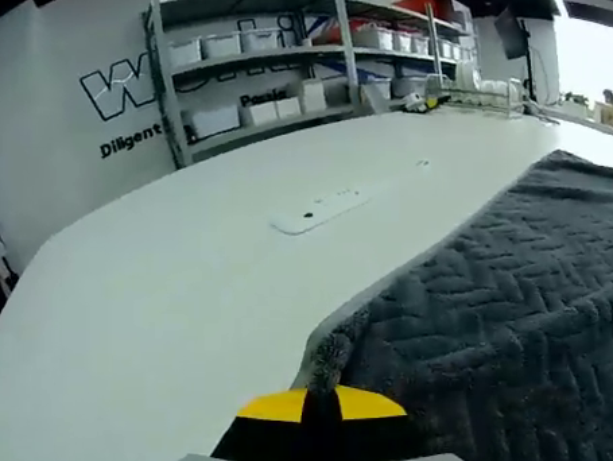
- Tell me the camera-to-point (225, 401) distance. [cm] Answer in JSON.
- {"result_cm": 12.4}
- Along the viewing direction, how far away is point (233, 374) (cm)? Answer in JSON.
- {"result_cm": 13.9}
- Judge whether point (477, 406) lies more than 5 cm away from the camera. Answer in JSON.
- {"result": true}
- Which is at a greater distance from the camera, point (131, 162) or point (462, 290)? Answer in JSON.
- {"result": "point (131, 162)"}
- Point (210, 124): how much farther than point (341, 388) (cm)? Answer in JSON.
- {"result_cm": 192.9}
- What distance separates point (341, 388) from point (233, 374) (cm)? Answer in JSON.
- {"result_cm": 7.8}
